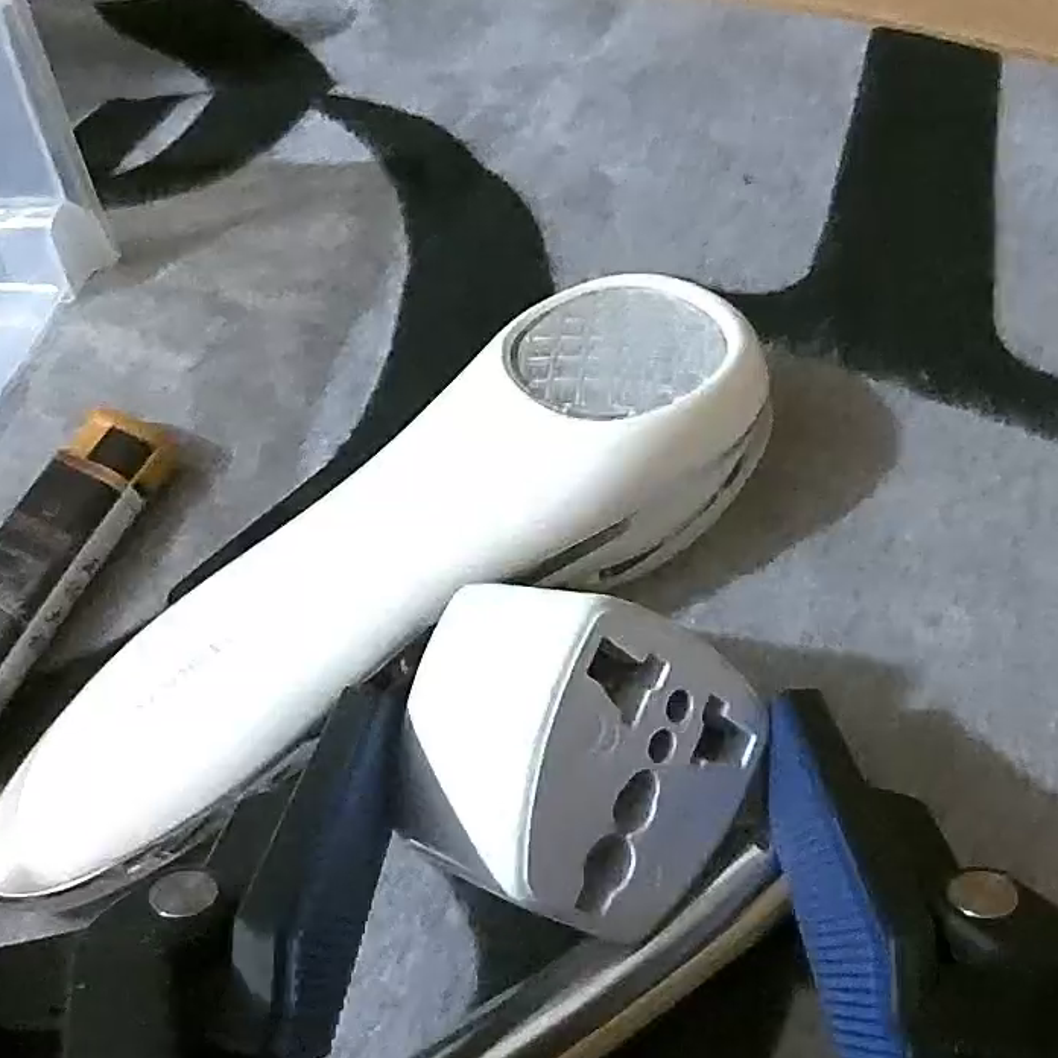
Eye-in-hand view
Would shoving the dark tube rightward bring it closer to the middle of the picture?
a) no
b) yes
b

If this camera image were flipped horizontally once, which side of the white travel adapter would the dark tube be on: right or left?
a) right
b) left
a

